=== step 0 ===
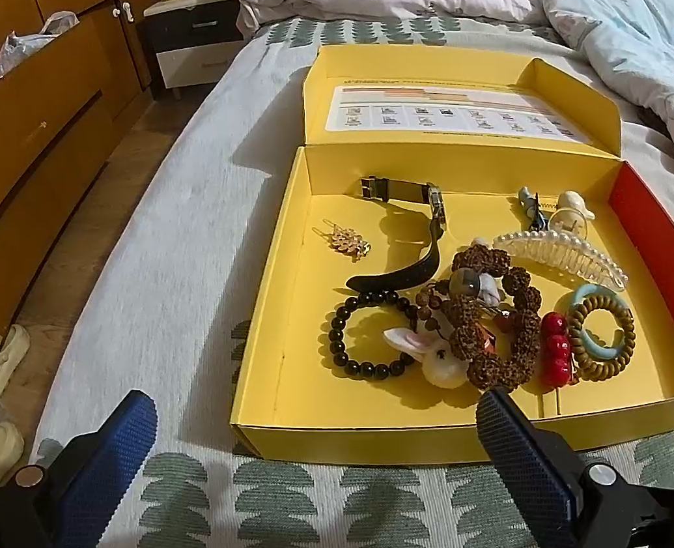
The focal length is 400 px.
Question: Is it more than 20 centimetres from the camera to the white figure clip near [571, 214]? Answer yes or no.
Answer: yes

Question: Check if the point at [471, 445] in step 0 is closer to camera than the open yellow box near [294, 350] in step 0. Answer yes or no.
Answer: yes

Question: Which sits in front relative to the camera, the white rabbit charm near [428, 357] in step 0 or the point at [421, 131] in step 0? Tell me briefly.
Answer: Should be the white rabbit charm near [428, 357] in step 0.

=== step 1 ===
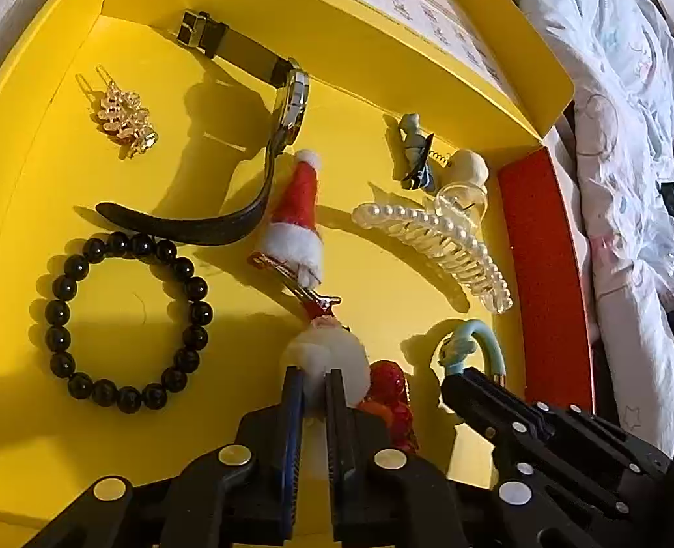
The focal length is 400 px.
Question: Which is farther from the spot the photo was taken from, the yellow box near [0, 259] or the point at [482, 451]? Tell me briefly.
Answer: Probably the point at [482, 451].

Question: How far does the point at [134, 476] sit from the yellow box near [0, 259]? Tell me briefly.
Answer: That's roughly 9.7 centimetres.

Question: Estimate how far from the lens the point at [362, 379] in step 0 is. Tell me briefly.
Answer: Maybe 24.5 centimetres.

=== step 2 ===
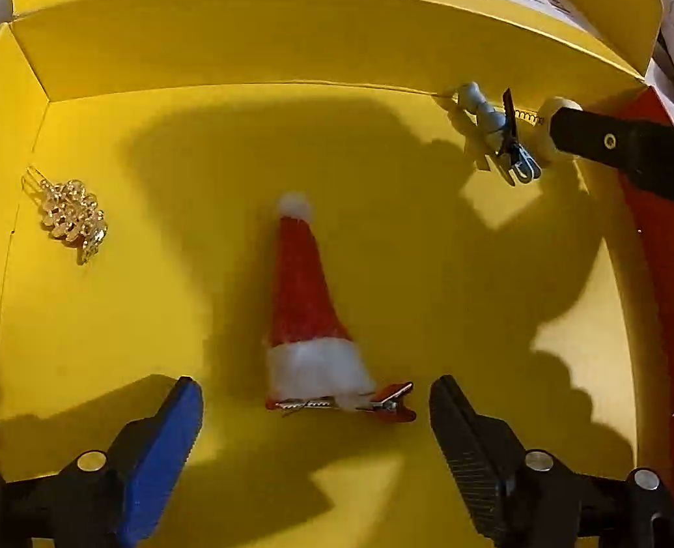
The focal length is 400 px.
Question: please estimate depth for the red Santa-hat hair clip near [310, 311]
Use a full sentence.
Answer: The red Santa-hat hair clip near [310, 311] sits about 11.3 centimetres away.

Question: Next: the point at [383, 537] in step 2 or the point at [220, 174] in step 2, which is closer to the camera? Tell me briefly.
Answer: Closer: the point at [383, 537] in step 2

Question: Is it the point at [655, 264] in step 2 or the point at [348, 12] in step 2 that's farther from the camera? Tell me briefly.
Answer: The point at [655, 264] in step 2 is more distant.

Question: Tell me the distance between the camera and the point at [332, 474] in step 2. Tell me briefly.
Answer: Looks like 12.0 centimetres.

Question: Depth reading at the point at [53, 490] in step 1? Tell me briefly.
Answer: It's roughly 10.3 centimetres from the lens.

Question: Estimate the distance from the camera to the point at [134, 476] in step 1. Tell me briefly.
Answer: About 12.1 centimetres.

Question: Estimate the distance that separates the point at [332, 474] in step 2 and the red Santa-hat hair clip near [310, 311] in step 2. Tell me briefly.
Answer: The distance is about 5.6 centimetres.

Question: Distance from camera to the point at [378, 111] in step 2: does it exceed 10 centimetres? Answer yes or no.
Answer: yes

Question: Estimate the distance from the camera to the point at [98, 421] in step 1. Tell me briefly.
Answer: I'd estimate 12.0 centimetres.

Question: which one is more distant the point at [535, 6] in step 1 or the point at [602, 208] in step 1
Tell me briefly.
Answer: The point at [535, 6] in step 1 lies farther out.

